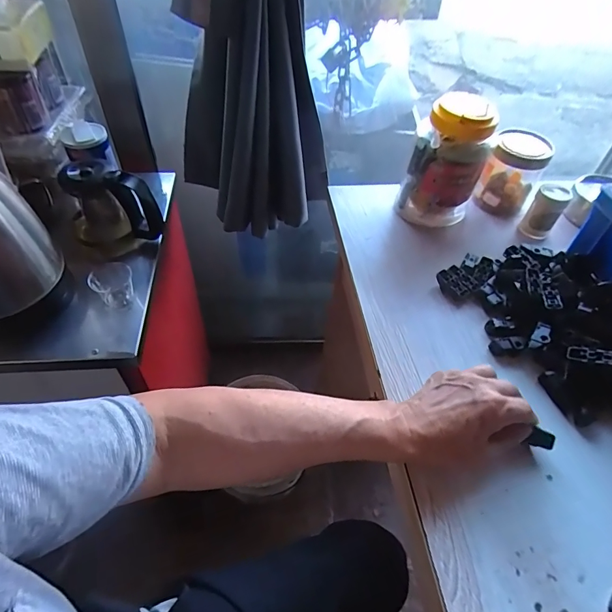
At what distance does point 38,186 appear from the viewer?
24.39 inches

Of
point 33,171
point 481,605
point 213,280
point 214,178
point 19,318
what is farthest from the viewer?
point 213,280

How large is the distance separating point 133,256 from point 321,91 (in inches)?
28.22

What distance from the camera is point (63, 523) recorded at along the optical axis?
26.8 centimetres

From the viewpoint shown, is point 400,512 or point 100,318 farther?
point 400,512

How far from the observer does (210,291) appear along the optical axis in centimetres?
143.3

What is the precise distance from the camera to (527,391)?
18.06 inches

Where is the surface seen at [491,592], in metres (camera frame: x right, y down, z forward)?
(0.152, 0.235, 0.335)

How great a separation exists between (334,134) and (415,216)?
0.567m

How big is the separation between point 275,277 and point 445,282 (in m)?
0.949

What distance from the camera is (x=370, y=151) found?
117.3 cm

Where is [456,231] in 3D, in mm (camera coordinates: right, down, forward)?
(235, -116, 638)

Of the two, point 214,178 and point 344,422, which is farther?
point 214,178

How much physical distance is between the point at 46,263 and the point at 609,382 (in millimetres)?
692

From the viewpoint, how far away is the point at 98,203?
0.586 m

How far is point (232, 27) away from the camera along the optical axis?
51.3 centimetres

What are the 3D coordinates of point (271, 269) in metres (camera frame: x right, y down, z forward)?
(-0.119, -0.128, 1.411)

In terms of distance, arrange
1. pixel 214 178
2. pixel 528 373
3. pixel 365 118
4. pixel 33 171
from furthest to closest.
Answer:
pixel 365 118, pixel 214 178, pixel 33 171, pixel 528 373

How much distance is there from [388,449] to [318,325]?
1189 mm

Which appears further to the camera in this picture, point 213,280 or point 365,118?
point 213,280

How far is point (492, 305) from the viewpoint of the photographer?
52.4 centimetres

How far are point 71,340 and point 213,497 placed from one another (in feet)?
2.221

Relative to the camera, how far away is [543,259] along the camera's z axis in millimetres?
563
